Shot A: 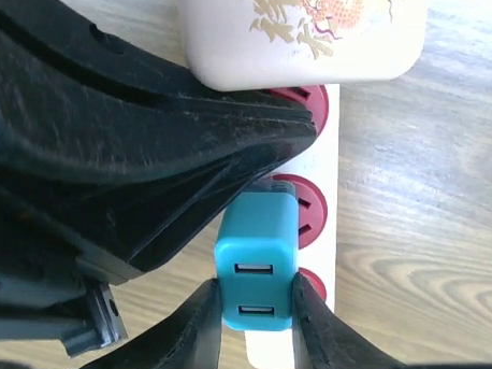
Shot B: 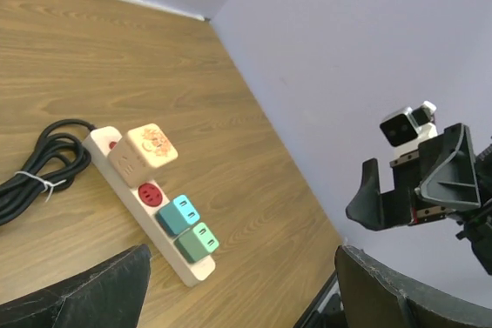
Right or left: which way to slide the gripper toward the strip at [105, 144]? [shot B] I'd say left.
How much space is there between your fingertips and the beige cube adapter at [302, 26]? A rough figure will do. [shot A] I'd put it at 9 centimetres.
